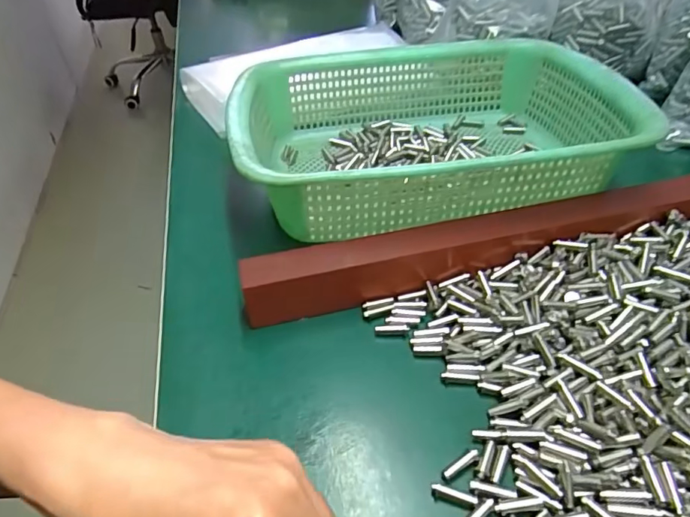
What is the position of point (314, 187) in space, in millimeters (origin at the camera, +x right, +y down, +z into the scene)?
(-19, -45, 317)

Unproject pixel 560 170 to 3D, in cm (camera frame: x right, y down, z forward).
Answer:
(14.4, -5.8, 33.3)

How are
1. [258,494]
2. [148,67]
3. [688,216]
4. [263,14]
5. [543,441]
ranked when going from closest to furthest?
1. [258,494]
2. [543,441]
3. [688,216]
4. [263,14]
5. [148,67]

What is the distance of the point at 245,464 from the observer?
19.2 centimetres

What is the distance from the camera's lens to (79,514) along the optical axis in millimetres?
182

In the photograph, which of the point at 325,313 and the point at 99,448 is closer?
the point at 99,448

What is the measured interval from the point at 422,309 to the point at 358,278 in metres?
0.05

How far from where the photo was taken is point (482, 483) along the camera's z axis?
0.24 metres

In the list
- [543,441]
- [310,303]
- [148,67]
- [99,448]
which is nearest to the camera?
[99,448]

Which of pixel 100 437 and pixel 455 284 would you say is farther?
pixel 455 284

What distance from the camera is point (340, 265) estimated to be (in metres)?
0.31

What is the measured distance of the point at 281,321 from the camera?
32.0 cm

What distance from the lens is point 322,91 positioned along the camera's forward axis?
1.567 ft

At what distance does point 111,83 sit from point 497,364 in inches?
110.43

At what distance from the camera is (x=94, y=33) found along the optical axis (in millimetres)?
2187

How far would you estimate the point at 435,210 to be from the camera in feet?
1.13

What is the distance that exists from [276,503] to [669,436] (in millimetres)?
186

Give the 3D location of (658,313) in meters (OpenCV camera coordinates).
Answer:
(0.185, 0.033, 0.294)

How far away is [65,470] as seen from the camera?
7.53 inches

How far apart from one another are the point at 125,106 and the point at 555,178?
257.6cm

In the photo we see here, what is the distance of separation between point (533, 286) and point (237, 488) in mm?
222

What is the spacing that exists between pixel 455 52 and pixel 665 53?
22.6 centimetres

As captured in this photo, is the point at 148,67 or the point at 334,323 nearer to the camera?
the point at 334,323
